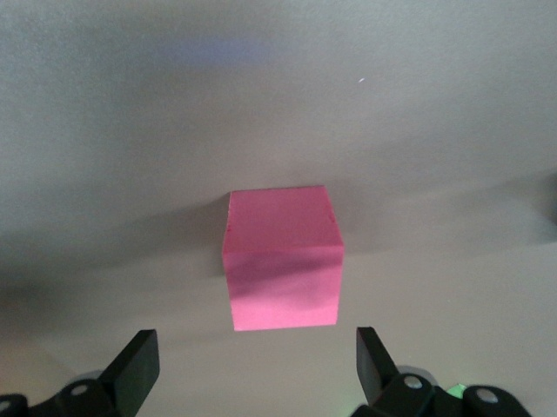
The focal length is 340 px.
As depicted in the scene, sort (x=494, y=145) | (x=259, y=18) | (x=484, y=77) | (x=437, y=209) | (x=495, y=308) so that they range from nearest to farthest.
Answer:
(x=259, y=18), (x=484, y=77), (x=494, y=145), (x=437, y=209), (x=495, y=308)

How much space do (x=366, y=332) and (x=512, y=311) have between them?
0.746ft

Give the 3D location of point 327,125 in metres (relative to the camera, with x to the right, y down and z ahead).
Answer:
(0.026, -0.047, 0.189)

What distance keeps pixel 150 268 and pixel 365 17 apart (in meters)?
0.206

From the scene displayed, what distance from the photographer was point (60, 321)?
0.266 m

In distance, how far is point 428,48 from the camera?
169 mm

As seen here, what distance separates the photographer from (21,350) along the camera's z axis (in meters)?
0.283

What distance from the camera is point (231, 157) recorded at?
0.196 metres

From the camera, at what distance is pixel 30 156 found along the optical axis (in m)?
0.188

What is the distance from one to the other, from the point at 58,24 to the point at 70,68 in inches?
0.74

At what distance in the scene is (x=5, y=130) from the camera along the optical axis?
18.0 centimetres

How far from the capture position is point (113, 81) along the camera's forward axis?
0.169 metres

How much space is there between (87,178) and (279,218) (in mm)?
117

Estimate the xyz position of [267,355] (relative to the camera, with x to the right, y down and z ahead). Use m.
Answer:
(-0.012, 0.133, 0.306)

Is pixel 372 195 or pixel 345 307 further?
pixel 345 307

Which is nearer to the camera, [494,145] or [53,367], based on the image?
[494,145]

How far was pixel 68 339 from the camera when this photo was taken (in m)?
0.278

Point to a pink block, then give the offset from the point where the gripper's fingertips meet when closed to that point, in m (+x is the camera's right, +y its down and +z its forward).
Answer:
[283,268], offset (0.012, -0.031, 0.003)
